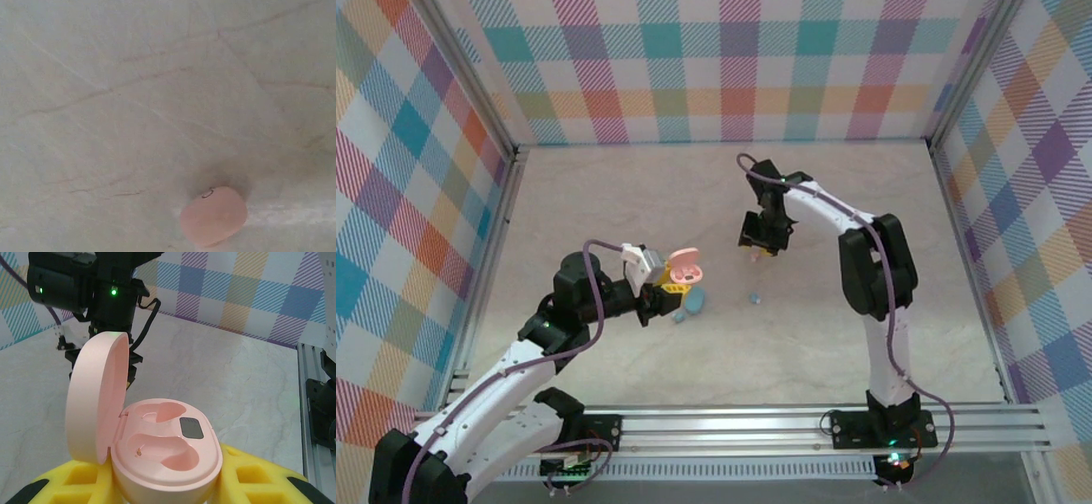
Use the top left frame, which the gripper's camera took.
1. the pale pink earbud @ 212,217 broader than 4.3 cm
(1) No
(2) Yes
1
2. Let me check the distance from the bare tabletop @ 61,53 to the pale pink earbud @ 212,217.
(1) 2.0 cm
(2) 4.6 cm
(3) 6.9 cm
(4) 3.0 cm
3
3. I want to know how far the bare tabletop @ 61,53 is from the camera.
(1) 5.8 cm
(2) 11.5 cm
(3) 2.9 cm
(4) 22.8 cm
2
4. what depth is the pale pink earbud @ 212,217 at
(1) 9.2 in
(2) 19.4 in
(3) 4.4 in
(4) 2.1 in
3
